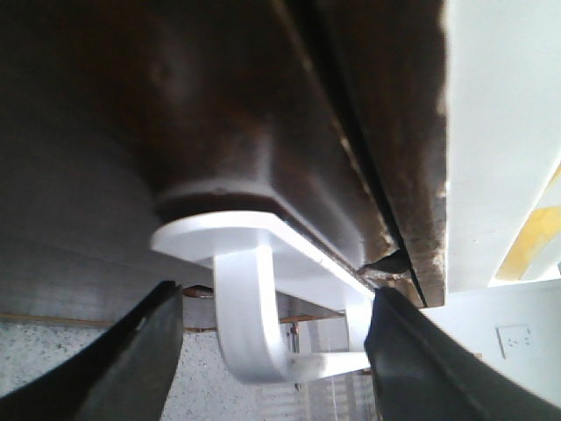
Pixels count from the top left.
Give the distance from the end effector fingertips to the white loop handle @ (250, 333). It's 0.015 meters.
